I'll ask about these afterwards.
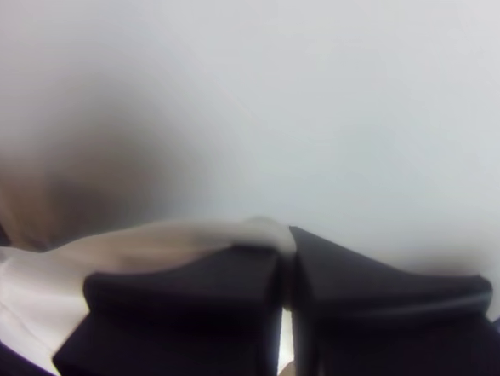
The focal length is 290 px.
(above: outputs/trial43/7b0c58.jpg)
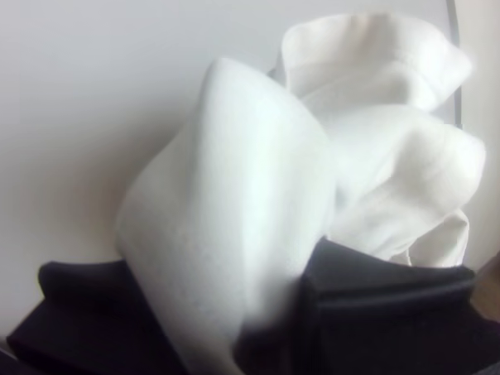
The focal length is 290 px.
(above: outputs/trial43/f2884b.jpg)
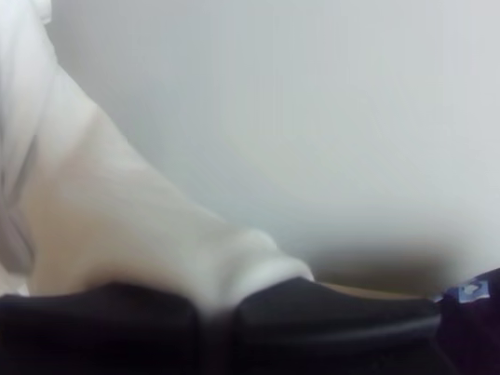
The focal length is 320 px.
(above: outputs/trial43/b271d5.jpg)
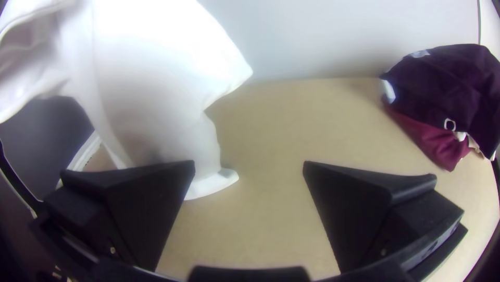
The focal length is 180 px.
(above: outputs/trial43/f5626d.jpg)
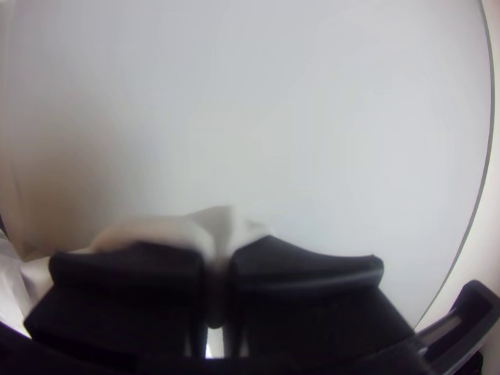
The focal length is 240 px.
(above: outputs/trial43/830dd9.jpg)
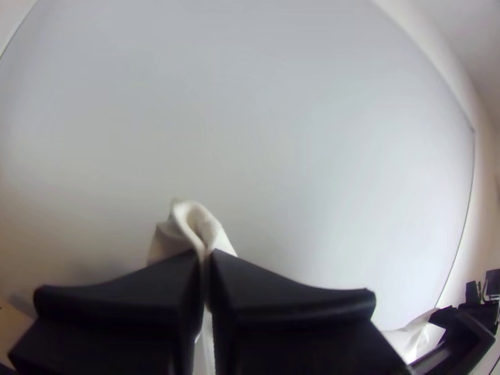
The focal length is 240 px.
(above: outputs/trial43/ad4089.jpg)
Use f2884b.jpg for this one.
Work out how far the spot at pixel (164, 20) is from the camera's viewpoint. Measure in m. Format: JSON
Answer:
{"result_m": 0.257}
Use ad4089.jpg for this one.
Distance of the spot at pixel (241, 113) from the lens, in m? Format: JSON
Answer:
{"result_m": 0.455}
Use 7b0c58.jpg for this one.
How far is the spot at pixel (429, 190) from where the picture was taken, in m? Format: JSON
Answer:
{"result_m": 0.255}
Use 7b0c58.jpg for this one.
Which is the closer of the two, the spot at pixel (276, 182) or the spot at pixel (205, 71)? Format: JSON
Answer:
{"result": "spot at pixel (205, 71)"}
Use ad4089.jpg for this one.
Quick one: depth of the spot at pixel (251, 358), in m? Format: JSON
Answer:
{"result_m": 0.035}
